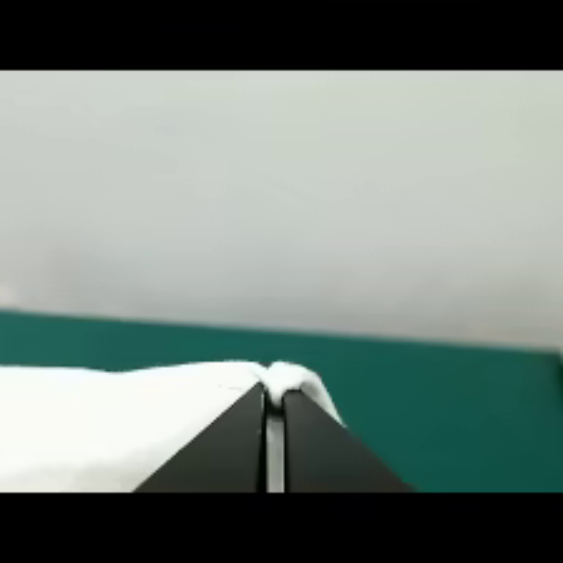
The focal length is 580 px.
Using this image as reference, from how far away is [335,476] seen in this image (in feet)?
0.351

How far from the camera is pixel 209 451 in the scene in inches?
4.69

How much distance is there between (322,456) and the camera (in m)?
0.116

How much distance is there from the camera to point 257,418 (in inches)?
5.38

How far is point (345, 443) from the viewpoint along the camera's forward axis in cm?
12.2
